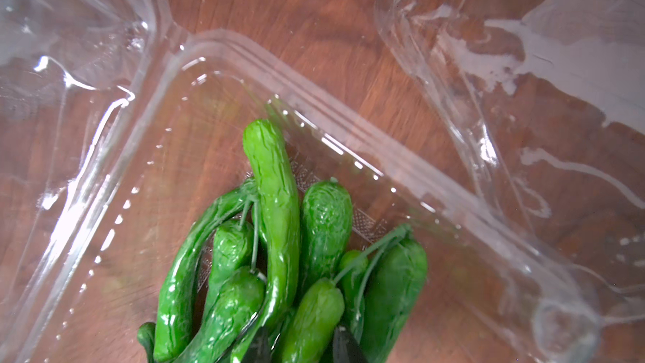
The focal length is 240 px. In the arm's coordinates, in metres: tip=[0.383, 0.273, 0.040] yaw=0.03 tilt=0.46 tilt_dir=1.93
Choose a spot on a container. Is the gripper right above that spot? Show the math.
Container: pixel (517, 321)
Going straight down, the gripper lands at: (310, 342)
Gap right in the picture ≈ 0.088 m
Gap up in the picture ≈ 0.002 m
Picture right, in the arm's axes = (cos(yaw), sin(yaw)) = (cos(0.03), sin(0.03)) = (1.000, 0.030)
Picture up, in the arm's axes = (-sin(yaw), cos(yaw)) = (-0.030, 1.000)
Move = gap right * picture right + gap up * picture up = 0.088 * (1.000, 0.030) + 0.002 * (-0.030, 1.000) = (0.088, 0.005) m
Goal = tip + move = (0.383, 0.273) + (0.088, 0.005) = (0.471, 0.278) m
Length of the move = sqrt(0.088^2 + 0.005^2) = 0.088 m
Lined up (within 0.02 m)? 0.088 >= 0.02, so no
